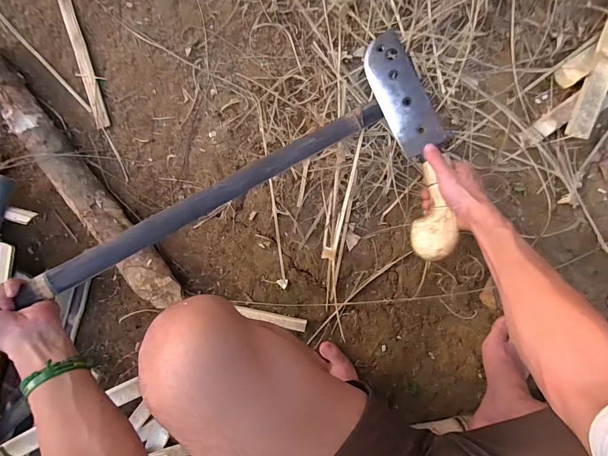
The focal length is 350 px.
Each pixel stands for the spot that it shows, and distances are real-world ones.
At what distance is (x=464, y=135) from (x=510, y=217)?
0.532 feet

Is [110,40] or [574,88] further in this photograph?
[110,40]

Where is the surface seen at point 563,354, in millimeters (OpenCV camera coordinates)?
(251, 123, 325)

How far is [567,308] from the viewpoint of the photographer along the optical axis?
34.1cm

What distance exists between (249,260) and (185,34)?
0.413m

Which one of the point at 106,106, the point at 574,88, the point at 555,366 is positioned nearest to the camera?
the point at 555,366

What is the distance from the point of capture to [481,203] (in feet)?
1.514

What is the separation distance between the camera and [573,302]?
343 mm

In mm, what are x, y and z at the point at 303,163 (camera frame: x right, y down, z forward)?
(0, -111, 632)

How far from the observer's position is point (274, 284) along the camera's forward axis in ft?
2.133

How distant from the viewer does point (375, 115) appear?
1.968 feet

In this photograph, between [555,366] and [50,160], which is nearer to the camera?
[555,366]

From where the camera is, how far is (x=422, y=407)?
0.657m

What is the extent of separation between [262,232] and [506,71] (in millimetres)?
492

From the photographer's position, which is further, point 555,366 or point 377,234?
point 377,234

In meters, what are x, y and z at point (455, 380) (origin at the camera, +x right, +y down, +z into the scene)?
(0.290, 0.291, 0.644)

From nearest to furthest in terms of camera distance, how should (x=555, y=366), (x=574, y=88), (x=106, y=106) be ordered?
(x=555, y=366)
(x=574, y=88)
(x=106, y=106)

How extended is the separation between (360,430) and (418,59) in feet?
1.853

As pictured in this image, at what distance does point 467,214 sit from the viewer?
1.576 ft

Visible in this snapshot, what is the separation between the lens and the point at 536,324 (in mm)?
356

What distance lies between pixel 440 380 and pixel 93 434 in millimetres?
566

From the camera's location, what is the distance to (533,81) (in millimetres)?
595

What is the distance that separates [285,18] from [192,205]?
0.373m
